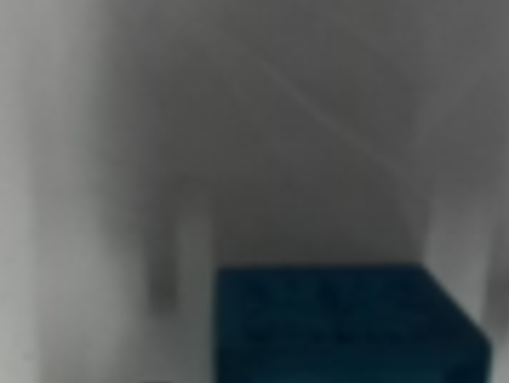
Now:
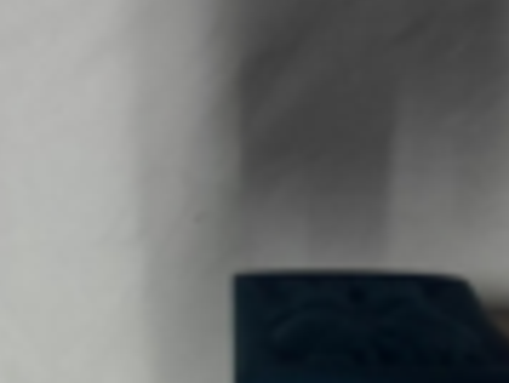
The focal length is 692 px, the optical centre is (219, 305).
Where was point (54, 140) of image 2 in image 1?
hidden
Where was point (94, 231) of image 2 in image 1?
out of view
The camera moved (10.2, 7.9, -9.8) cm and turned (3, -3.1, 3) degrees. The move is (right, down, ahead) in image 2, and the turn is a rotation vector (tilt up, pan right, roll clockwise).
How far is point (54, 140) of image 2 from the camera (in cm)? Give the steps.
Match in image 1: hidden, so can't triangulate
Depth by eye ≈ 28.4 cm
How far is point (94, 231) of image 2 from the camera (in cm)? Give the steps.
Match in image 1: out of view, so can't triangulate
Depth by eye ≈ 29.3 cm
